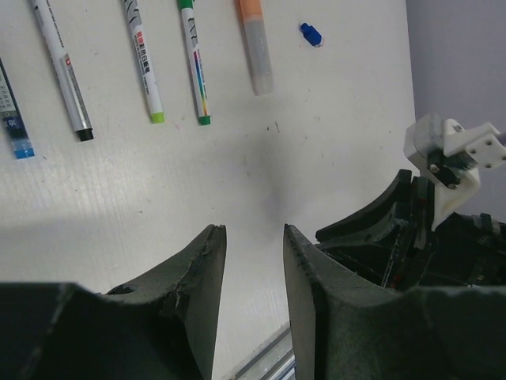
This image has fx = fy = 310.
### What's the camera depth reading for the green-ended pen at pixel (186, 11), in centimeters? Roughly is fine.
approximately 26cm

### How much space is there between your fingertips and the white pen at pixel (73, 96), in centimeters? Roughly is fine.
approximately 15cm

### How far to go forward till I'm level with the black cap at pixel (84, 134), in centimeters? Roughly is fine.
approximately 8cm

### Verify: TCP axis passes within 3cm of the green-ended pen at pixel (186, 11).
no

